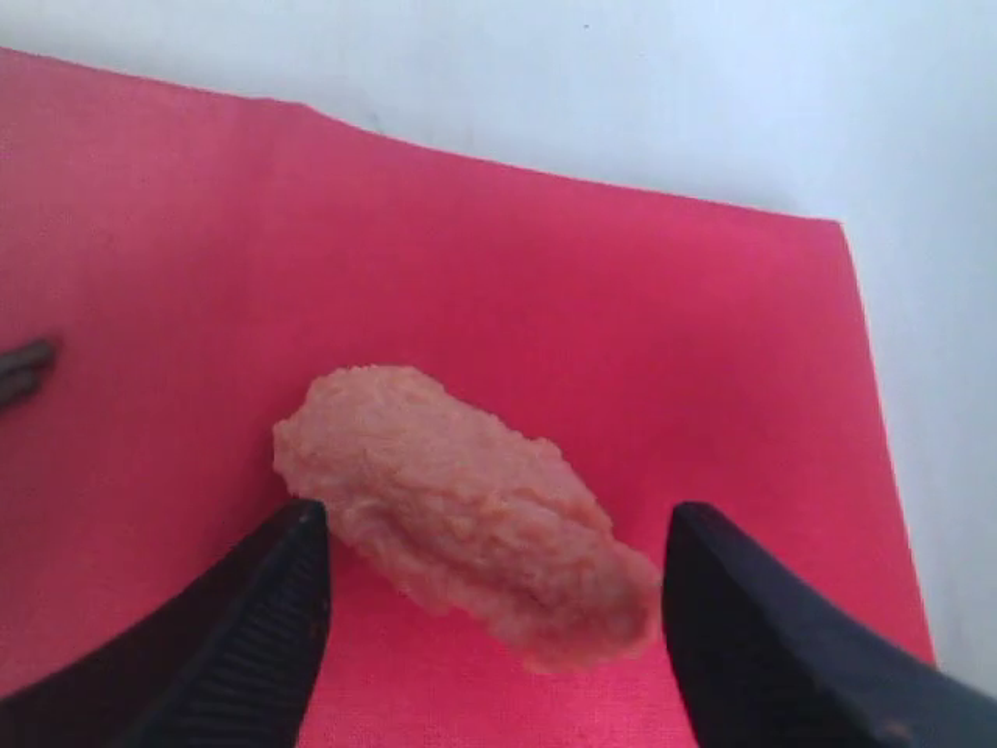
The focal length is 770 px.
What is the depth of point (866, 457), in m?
0.160
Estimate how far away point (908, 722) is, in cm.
6.4
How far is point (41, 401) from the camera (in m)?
0.137
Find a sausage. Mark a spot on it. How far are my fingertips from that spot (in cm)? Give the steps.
Where the fingertips would meet: pixel (491, 547), depth ≈ 12.0 cm
Sausage: pixel (469, 507), depth ≈ 12.0 cm
Forward = object depth − fingertip depth = 12.0 − 12.0 = 0.0 cm
Right of the fingertips ≈ -0.3 cm
Down from the fingertips ≈ -0.6 cm
Straight-line distance = √(forward² + right² + down²) = √(0.0² + (-0.3)² + (-0.6)²) = 0.7 cm
